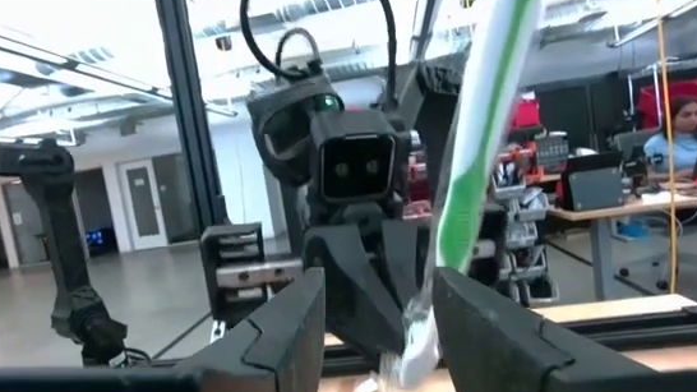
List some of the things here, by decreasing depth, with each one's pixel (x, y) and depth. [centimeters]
white door: [142, 203]; 510.7 cm
red plastic object: [526, 114]; 208.1 cm

